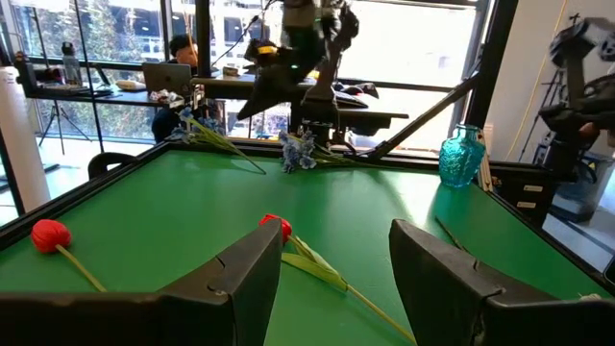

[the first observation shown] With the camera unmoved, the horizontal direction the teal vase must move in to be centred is left.
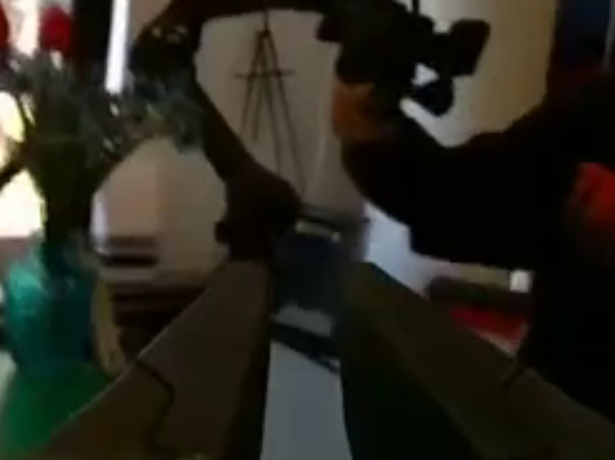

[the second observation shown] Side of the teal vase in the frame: left.
